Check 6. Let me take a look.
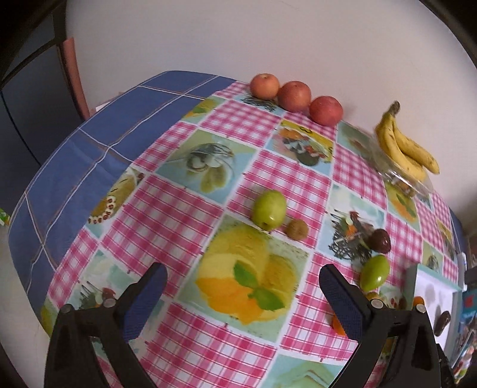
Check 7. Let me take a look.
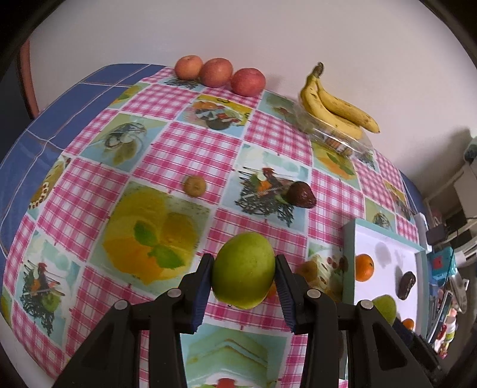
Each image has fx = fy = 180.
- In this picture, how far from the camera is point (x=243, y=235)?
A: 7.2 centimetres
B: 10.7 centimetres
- B
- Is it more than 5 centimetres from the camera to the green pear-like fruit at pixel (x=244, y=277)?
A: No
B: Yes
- B
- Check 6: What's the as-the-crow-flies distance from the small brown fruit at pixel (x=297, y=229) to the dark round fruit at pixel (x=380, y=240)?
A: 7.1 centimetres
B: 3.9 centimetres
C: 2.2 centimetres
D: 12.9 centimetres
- D
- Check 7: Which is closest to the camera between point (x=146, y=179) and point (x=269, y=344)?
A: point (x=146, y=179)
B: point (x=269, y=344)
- B
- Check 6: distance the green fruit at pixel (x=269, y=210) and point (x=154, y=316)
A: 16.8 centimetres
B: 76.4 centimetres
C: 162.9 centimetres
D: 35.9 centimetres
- A
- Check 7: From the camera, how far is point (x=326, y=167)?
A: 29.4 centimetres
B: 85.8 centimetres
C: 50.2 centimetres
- A
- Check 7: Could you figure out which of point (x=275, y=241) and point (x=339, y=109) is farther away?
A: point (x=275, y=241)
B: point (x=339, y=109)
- B
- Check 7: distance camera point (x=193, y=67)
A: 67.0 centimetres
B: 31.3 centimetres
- B
